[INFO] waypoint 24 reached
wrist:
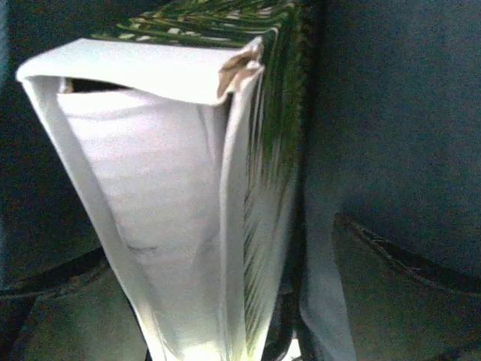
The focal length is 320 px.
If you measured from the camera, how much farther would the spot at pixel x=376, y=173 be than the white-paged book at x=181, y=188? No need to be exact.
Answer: 0.05 m
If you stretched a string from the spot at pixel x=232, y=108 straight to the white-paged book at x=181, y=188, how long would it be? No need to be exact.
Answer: 0.02 m
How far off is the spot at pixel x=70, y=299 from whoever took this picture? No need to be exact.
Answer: 0.07 m
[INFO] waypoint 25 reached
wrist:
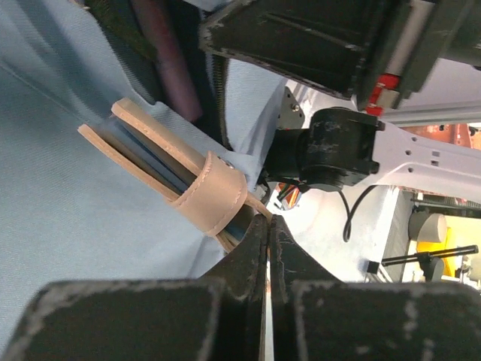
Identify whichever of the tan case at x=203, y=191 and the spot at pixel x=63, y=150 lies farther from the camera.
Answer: the spot at pixel x=63, y=150
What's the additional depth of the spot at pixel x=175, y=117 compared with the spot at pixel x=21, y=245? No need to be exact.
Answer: 0.05 m
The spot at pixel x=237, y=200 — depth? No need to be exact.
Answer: 0.13 m
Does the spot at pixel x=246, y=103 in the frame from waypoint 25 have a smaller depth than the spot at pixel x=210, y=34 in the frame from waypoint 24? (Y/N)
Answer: N
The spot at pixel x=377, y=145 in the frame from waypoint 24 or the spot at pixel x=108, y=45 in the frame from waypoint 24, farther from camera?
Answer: the spot at pixel x=377, y=145 in the frame from waypoint 24
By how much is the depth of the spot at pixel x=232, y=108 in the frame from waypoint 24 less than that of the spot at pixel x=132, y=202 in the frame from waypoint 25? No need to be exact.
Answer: 0.17 m
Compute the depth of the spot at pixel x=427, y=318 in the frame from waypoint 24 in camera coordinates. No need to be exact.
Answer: 0.07 m
